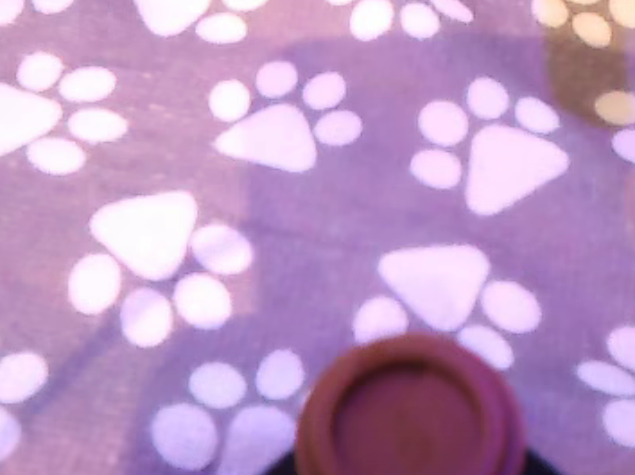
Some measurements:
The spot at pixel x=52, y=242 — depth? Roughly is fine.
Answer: I'd estimate 15 centimeters.
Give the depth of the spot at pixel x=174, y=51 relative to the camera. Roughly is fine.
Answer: The spot at pixel x=174, y=51 sits about 18 centimeters away.
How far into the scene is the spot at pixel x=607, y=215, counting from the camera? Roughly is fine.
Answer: The camera is 16 centimeters from the spot at pixel x=607, y=215.
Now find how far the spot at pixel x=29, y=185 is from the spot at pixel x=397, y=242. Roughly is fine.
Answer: 7 centimeters
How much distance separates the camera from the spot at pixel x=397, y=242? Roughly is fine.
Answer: It's 16 centimeters away.
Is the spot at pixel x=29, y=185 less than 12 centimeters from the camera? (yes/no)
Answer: No.
